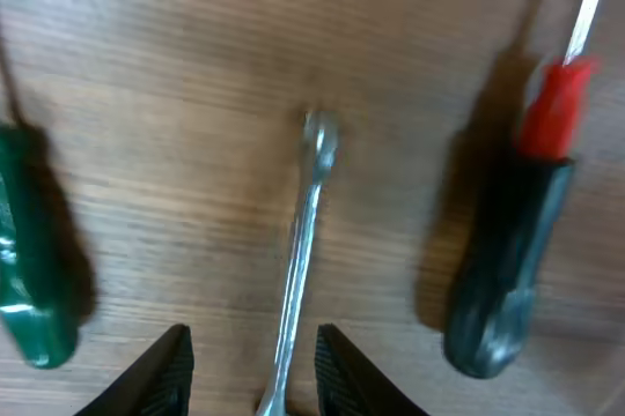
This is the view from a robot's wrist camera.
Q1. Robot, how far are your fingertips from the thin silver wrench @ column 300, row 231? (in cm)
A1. 3.8

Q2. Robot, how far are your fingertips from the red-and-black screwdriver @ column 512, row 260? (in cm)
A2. 7.6

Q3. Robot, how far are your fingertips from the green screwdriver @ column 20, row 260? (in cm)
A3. 6.6

